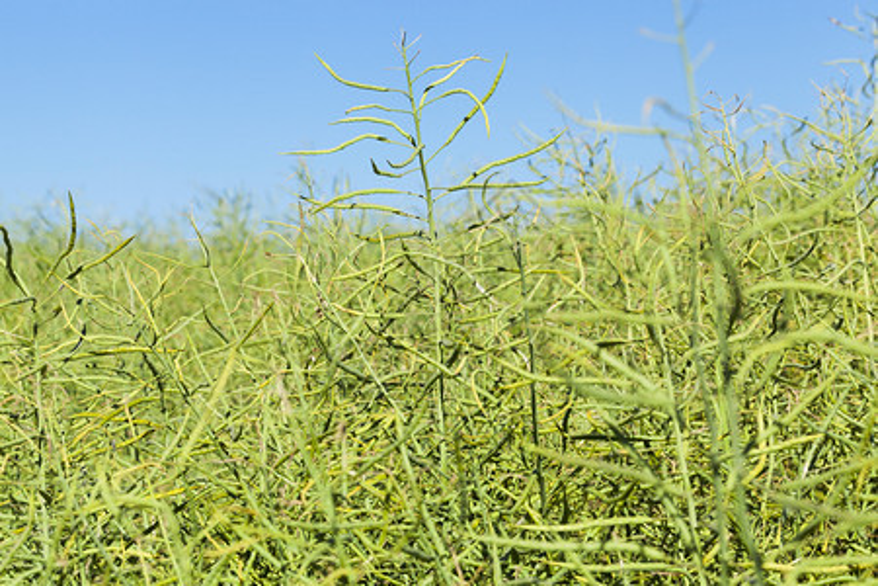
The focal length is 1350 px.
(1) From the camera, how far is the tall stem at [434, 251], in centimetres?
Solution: 96.1 centimetres from the camera.
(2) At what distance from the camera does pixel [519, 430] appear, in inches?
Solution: It's roughly 40.3 inches from the lens.
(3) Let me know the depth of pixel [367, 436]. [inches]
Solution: I'd estimate 42.1 inches.
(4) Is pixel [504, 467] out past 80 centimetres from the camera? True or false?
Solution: True.
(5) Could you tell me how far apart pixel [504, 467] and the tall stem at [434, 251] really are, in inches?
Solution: Just about 7.8 inches.
